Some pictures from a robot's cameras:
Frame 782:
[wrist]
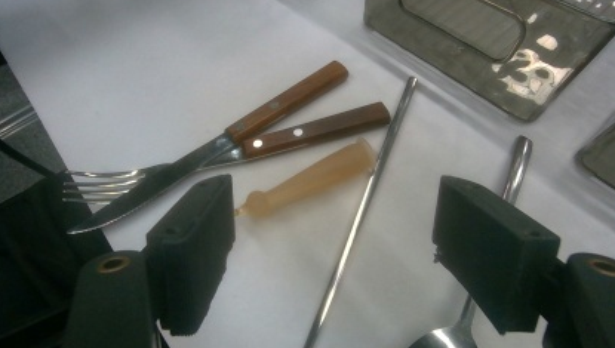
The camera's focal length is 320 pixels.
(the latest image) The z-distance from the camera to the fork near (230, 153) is 0.21 meters.
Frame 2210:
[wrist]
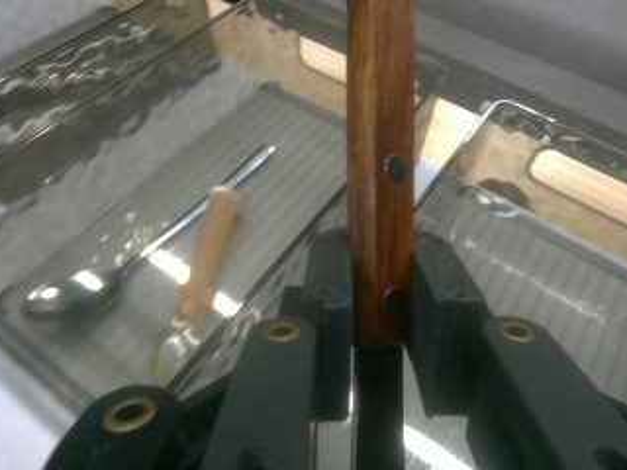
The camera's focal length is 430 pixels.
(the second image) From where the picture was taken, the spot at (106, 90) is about 0.25 meters away.
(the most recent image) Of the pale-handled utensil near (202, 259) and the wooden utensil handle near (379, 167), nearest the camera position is the wooden utensil handle.
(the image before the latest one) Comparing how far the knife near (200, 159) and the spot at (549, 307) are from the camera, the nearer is the spot at (549, 307).
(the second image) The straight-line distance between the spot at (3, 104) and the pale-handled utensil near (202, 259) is 0.15 meters.
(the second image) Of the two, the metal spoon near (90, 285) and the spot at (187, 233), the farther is the spot at (187, 233).
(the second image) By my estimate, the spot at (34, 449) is 0.21 meters from the camera.
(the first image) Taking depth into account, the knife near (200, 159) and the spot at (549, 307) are 0.18 meters apart.
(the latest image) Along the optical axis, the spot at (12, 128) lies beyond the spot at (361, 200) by 0.18 meters.
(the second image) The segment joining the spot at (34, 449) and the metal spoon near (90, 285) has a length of 0.08 meters.
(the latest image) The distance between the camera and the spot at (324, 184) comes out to 0.31 meters.
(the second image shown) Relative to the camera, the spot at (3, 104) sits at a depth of 0.26 meters.
